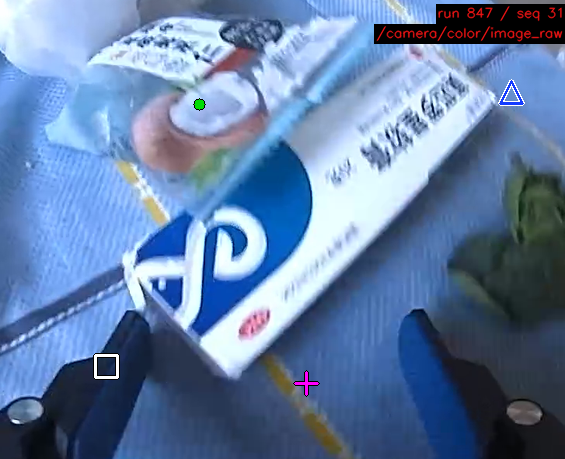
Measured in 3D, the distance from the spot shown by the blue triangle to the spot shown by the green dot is 16.5 centimetres.
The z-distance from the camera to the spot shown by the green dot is 11.5 centimetres.
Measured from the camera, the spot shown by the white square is 8.9 centimetres away.
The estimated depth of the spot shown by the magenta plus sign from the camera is 12.4 centimetres.
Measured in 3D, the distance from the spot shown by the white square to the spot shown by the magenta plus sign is 5.6 centimetres.
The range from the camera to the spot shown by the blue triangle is 20.6 centimetres.
